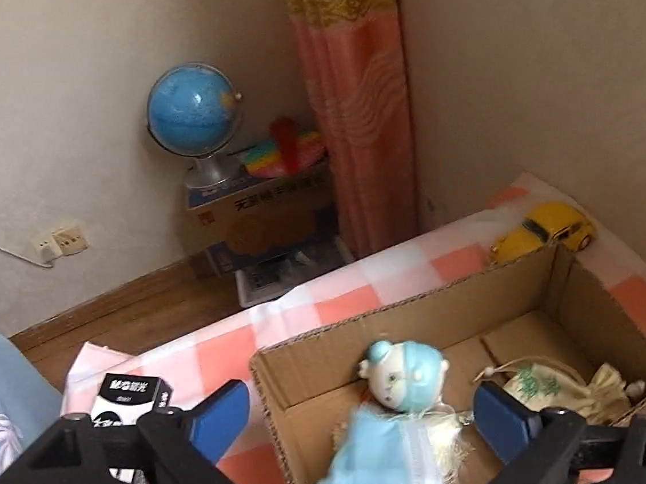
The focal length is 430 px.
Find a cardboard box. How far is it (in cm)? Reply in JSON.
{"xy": [618, 326], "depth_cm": 24.5}
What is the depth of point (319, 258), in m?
1.065
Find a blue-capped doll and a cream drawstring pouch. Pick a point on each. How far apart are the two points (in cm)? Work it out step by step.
Blue-capped doll: pixel (407, 374), depth ≈ 25.8 cm
Cream drawstring pouch: pixel (567, 388), depth ≈ 24.5 cm
Offset in the image plane ≈ 10.4 cm
Depth offset = 25.8 - 24.5 = 1.3 cm
Straight-line distance = √(offset in the image plane² + depth offset²) = √(10.4² + 1.3²) = 10.5 cm
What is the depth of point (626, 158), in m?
0.334
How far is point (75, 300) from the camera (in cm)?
113.6
